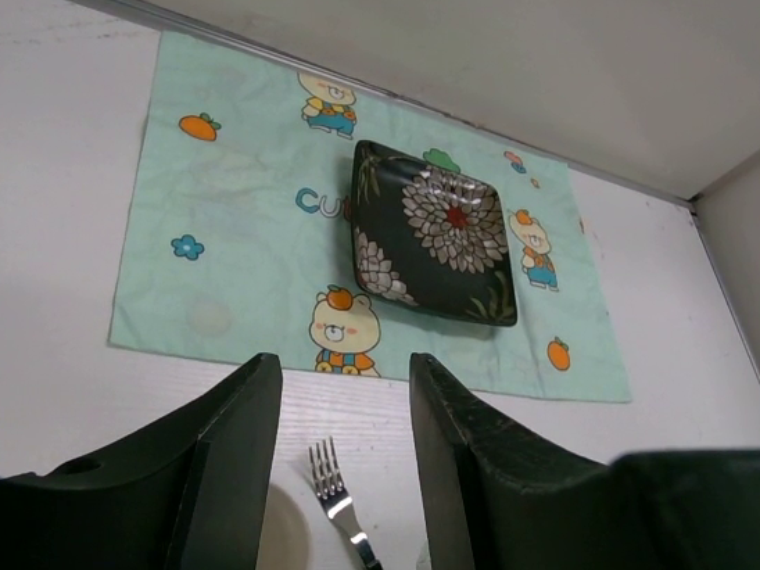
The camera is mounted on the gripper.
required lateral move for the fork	left
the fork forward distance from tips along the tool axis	6.7 cm
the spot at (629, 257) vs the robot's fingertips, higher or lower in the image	higher
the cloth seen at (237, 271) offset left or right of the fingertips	left by 10.2 cm
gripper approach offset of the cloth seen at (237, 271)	23.6 cm
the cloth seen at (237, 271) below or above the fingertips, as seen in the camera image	above
